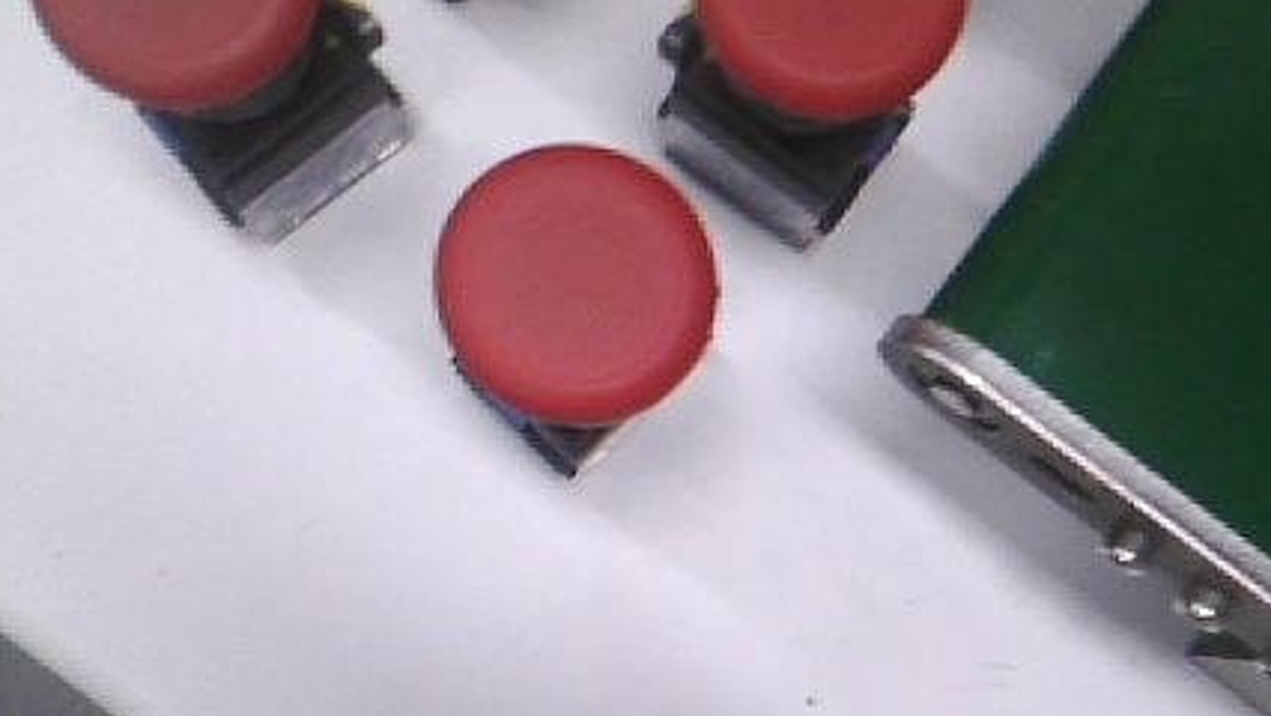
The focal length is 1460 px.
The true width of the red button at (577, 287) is 3.7 cm.
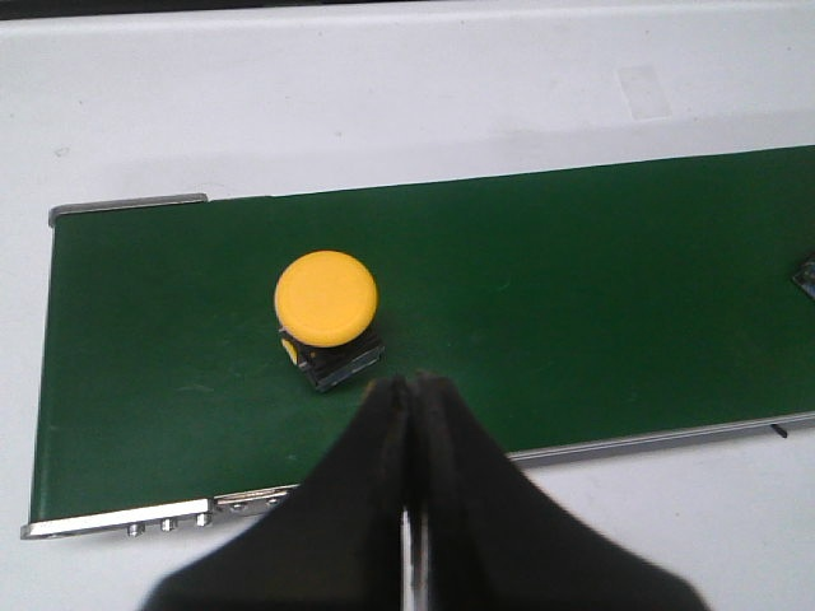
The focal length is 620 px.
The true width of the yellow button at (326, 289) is 4.0 cm.
